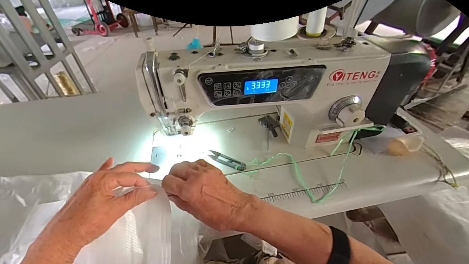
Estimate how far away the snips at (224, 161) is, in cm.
45.6
